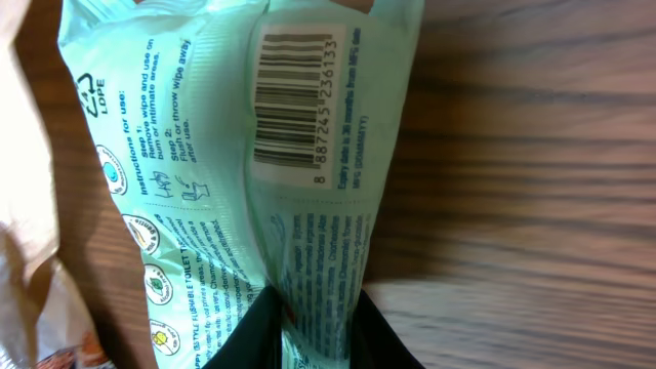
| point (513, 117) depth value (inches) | 3.1 |
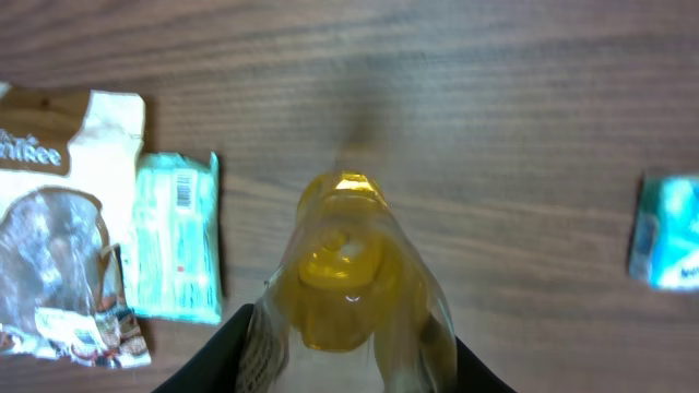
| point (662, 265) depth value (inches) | 9.1 |
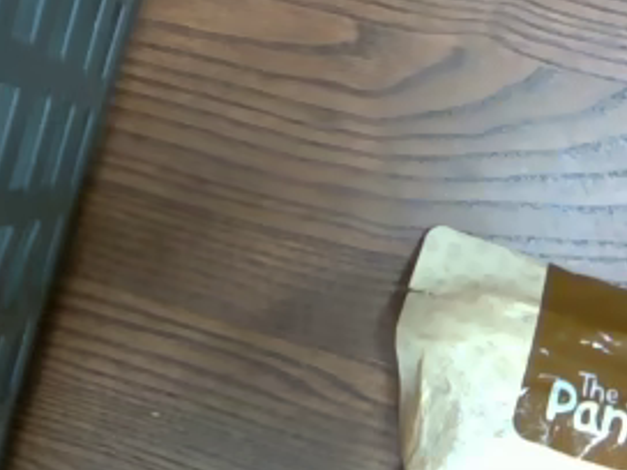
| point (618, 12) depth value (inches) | 10.6 |
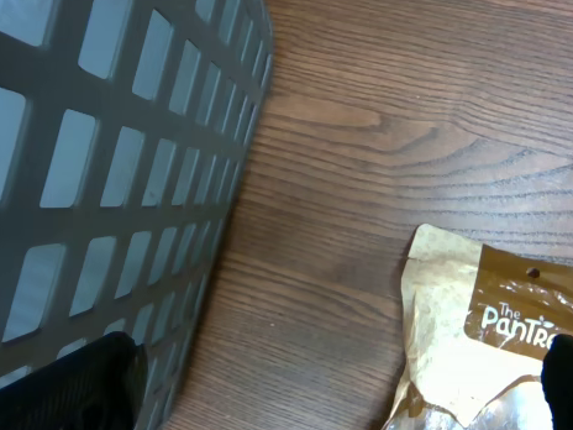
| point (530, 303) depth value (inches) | 8.9 |
